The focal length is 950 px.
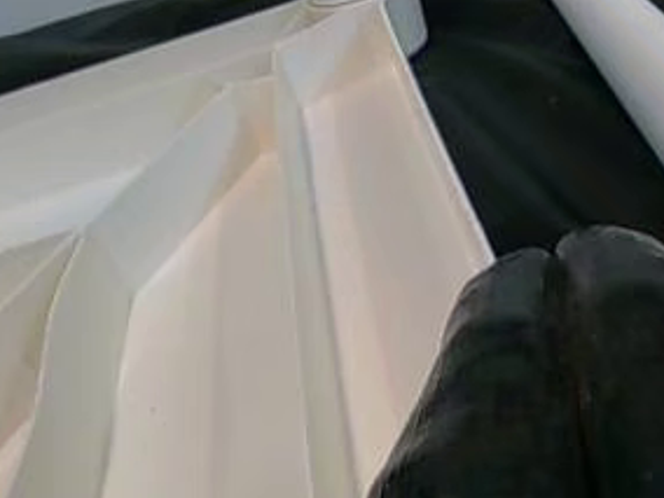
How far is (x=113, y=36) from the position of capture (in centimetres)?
55.8

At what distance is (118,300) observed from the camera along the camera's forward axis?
29.4 centimetres

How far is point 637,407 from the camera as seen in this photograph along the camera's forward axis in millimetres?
63

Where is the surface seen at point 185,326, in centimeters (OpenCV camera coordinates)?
(-4.0, 2.1, 28.2)

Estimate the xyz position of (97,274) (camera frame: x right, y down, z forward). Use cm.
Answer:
(-6.6, 0.7, 28.7)

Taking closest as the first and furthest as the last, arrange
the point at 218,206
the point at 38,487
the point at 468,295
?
1. the point at 468,295
2. the point at 38,487
3. the point at 218,206

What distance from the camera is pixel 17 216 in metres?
0.39

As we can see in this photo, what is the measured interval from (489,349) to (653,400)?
14 millimetres

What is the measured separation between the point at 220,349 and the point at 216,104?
4.93 inches

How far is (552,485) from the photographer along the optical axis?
62 mm

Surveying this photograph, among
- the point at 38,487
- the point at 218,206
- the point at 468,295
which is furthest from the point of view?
the point at 218,206

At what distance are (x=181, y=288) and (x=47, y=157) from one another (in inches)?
4.70

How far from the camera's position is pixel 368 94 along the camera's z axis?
14.41 inches

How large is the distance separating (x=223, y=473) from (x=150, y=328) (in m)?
0.07

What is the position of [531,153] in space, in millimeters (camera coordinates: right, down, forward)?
(69, -33, 321)

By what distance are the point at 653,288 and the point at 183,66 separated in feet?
1.05

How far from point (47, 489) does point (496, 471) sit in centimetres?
17.7

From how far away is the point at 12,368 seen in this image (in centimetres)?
26.5

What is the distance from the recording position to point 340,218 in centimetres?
29.8

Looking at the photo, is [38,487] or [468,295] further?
[38,487]

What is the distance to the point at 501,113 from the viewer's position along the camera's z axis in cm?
35.6
